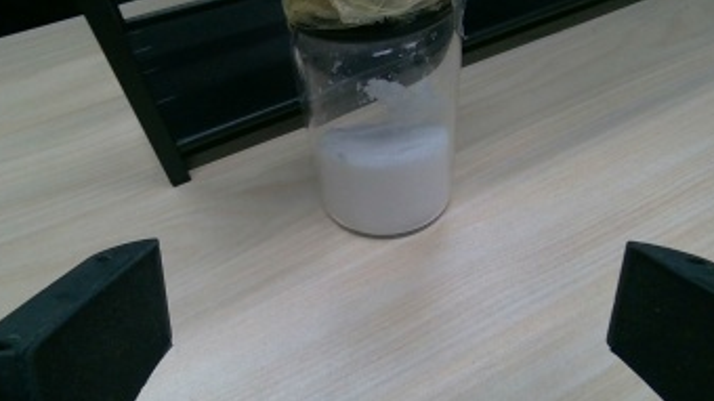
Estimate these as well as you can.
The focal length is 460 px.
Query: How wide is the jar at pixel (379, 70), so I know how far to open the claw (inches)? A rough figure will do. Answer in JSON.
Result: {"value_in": 3}
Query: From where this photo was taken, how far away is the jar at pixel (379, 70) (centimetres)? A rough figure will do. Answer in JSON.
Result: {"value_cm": 21}
